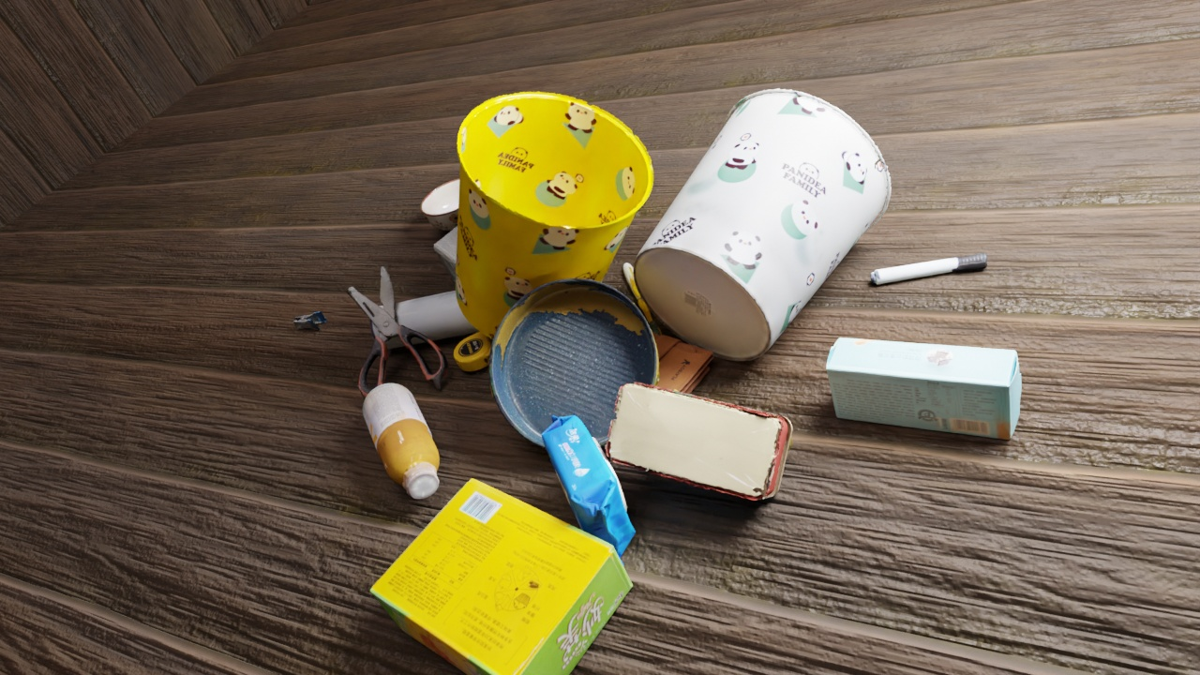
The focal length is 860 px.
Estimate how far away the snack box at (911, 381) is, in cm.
85.1
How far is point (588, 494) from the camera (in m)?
0.853
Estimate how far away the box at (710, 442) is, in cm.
85.0
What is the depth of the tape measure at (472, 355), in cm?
117.3
